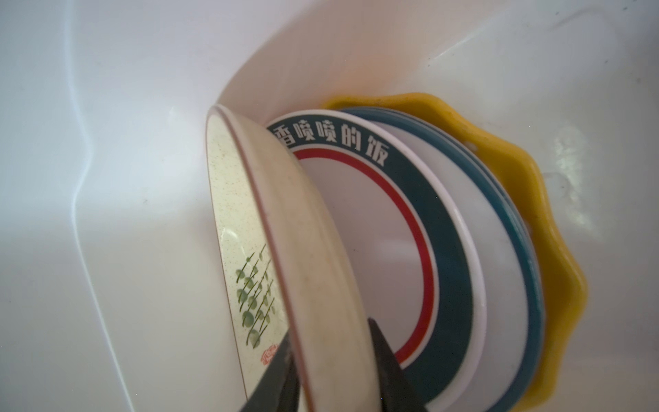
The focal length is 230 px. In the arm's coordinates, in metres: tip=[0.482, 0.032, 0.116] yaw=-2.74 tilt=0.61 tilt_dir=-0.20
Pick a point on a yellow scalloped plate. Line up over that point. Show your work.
Yellow scalloped plate: pixel (556, 250)
Where the gripper would land: (356, 298)
Gap right in the image ≈ 0.079 m
Gap up in the image ≈ 0.030 m
Image right, in the arm's axes = (cos(yaw), sin(yaw)) = (cos(-2.74), sin(-2.74)) = (-0.920, -0.391)
Image up, in the arm's axes = (-sin(yaw), cos(yaw)) = (0.391, -0.920)
Move = gap right * image right + gap up * image up = 0.079 * (-0.920, -0.391) + 0.030 * (0.391, -0.920) = (-0.061, -0.058) m
Goal = tip + move = (0.482, 0.032) + (-0.061, -0.058) = (0.421, -0.026) m
Distance to move = sqrt((-0.061)^2 + (-0.058)^2) = 0.084 m
Lined up before the move (within 0.02 m)? 0.084 >= 0.02, so no
